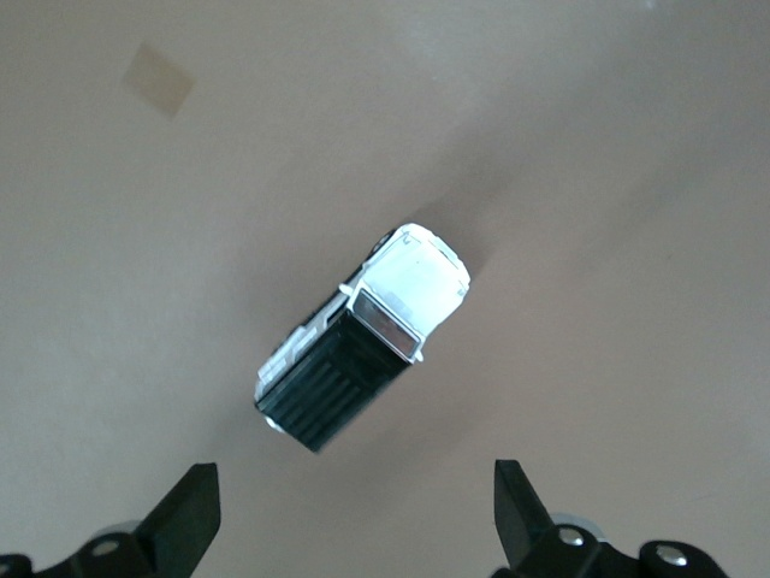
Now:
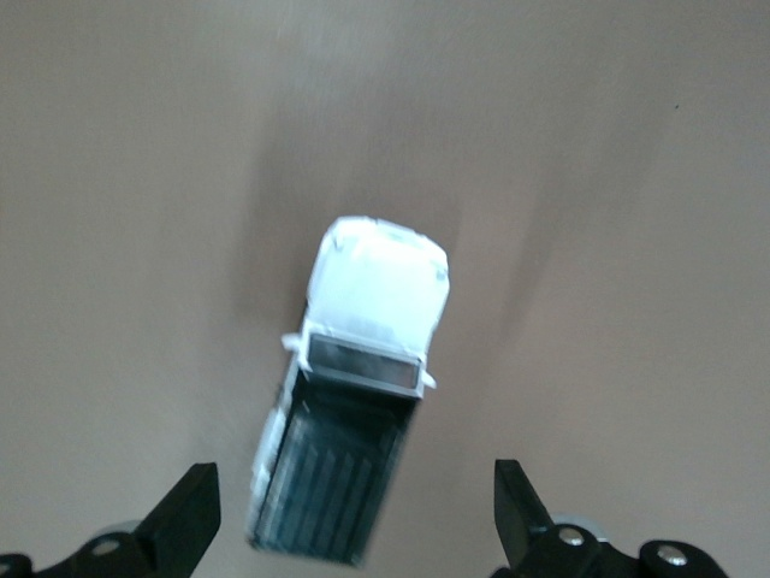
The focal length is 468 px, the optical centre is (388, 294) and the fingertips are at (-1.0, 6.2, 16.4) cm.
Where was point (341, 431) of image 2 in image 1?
[352, 360]
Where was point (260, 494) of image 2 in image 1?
[274, 378]
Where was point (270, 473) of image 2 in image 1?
[289, 365]
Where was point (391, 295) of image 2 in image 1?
[423, 290]
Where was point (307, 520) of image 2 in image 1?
[298, 407]
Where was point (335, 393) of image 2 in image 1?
[360, 334]
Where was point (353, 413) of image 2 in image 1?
[364, 353]
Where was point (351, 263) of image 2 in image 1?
[409, 255]
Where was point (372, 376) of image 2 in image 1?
[386, 336]
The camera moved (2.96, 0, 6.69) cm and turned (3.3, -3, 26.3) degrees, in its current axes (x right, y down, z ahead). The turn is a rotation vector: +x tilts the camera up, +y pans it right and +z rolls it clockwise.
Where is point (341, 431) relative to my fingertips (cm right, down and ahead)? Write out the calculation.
In image 1: (352, 360)
Lens distortion: small
Corrected for the turn = (352, 360) rotated by (-3.3, 3, -26.3) degrees = (415, 390)
Shift in x = 415 − 341 = 74 px
Pixels from centre = 415 − 388 = 27 px
Depth = (focal length × move right − pixels from centre × move ahead) ÷ shift = (468 × 2.96 − 27 × 6.69) ÷ 74 = (1385.28 − 180.63) ÷ 74 = 1204.65 ÷ 74 = 16.3 cm
Right of the camera = (x − centre x) × depth ÷ focal length = (341 − 388) × 16.3 ÷ 468 = -1.6 cm
Down from the camera = (y − centre y) × depth ÷ focal length = (431 − 294) × 16.3 ÷ 468 = 4.8 cm
From the fingertips = (right, down, depth) − fingertips = (-1.6, 4.8, 16.3) − (-1.0, 6.2, 16.4) = (-0.6, -1.4, -0.1) cm
Would closing now pinch that exact spot? maybe
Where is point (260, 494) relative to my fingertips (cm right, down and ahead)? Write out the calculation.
In image 1: (274, 378)
Lens distortion: small
Corrected for the turn = (274, 378) rotated by (-3.3, 3, -26.3) degrees = (352, 441)
Shift in x = 352 − 260 = 92 px
Pixels from centre = 352 − 388 = -36 px
Depth = (focal length × move right − pixels from centre × move ahead) ÷ shift = (468 × 2.96 − (-36) × 6.69) ÷ 92 = (1385.28 − (-240.84)) ÷ 92 = 1626.12 ÷ 92 = 17.7 cm
Right of the camera = (x − centre x) × depth ÷ focal length = (260 − 388) × 17.7 ÷ 468 = -4.8 cm
Down from the camera = (y − centre y) × depth ÷ focal length = (494 − 294) × 17.7 ÷ 468 = 7.6 cm
From the fingertips = (right, down, depth) − fingertips = (-4.8, 7.6, 17.7) − (-1.0, 6.2, 16.4) = (-3.8, 1.4, 1.3) cm
Would closing now pinch that exact spot? maybe
